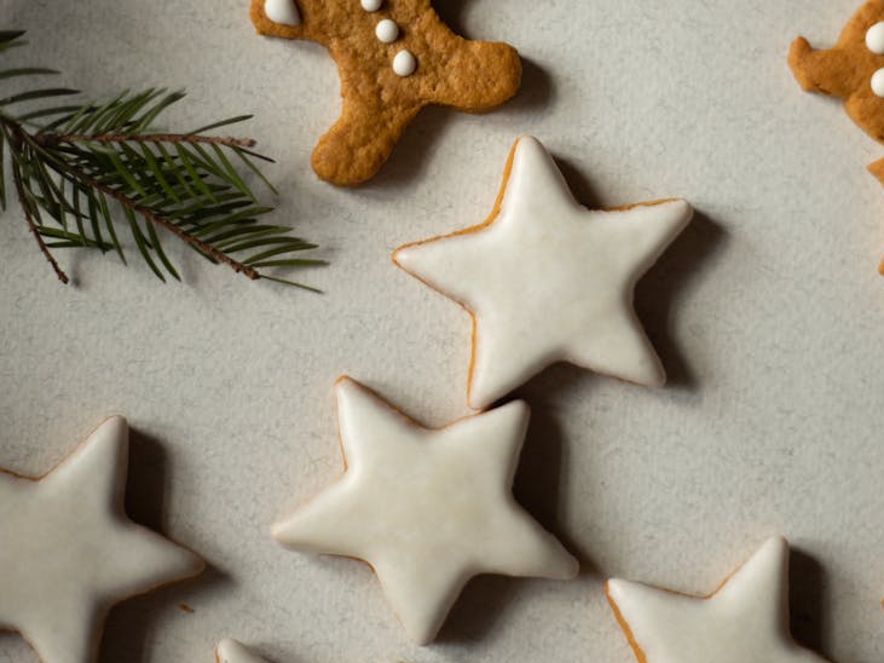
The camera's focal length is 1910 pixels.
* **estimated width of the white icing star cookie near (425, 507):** 5.9 cm.
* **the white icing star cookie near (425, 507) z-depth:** 45.3 cm.
